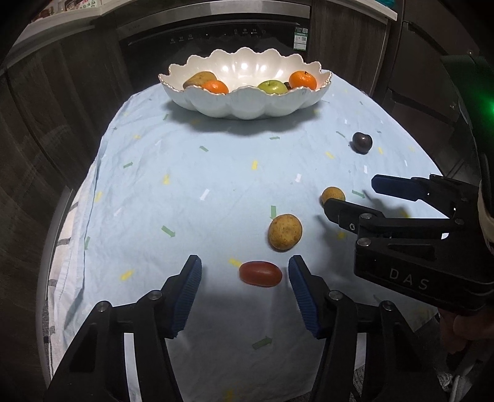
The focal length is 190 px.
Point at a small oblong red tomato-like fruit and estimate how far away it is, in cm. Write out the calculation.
Pixel: (261, 274)
Edge pixels: (238, 271), (282, 276)
Apparent size = sqrt((282 - 238)^2 + (276 - 271)^2) = 44 px
Physical size ≈ 3.1 cm
Depth = focal length * physical size / apparent size = 190 * 3.1 / 44 = 13.4 cm
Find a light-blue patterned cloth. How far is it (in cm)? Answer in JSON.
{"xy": [185, 198], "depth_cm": 17.8}
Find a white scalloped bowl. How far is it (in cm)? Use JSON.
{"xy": [247, 105], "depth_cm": 19.3}
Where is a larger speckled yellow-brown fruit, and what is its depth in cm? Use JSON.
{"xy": [285, 232], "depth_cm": 13.5}
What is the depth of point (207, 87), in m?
0.231
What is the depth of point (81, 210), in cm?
17.0
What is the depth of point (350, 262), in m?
0.138
